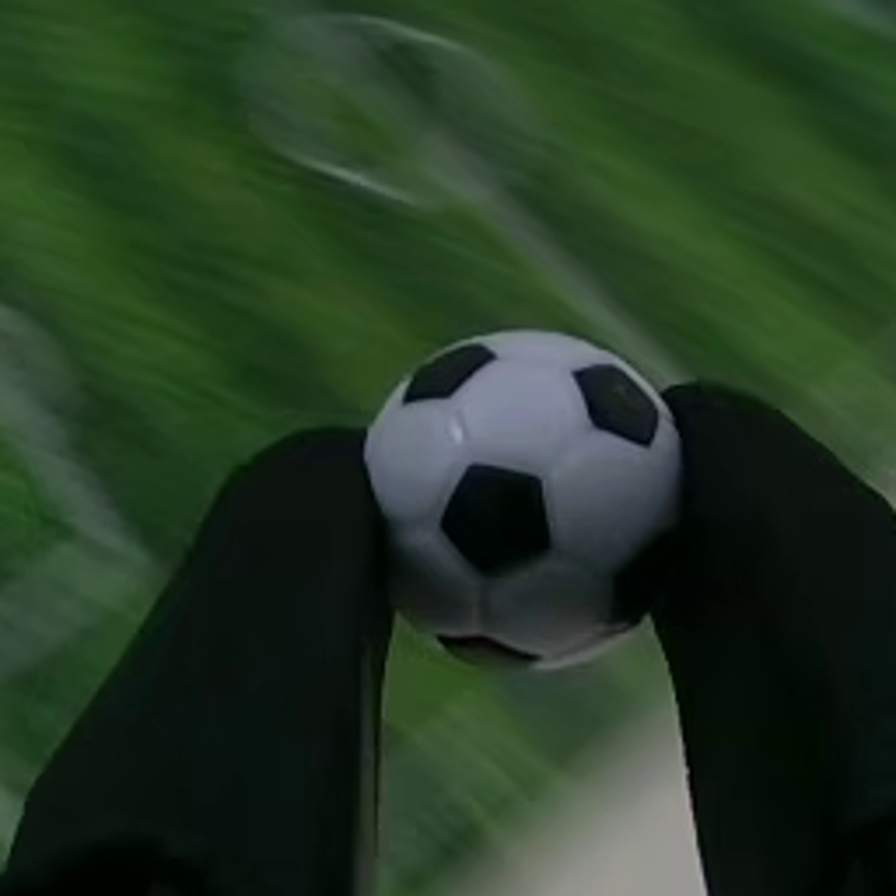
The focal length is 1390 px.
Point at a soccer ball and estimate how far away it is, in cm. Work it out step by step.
Position in the image: (519, 498)
Opposite edges: (521, 334), (521, 666)
Span in the image = 666 − 334 = 332 px
Actual span ≈ 2.2 cm
Depth = focal length × actual span ÷ span in the image = 1390 × 2.2 ÷ 332 = 9.2 cm
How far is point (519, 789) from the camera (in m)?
0.155
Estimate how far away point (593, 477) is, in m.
0.086
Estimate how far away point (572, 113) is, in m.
0.219
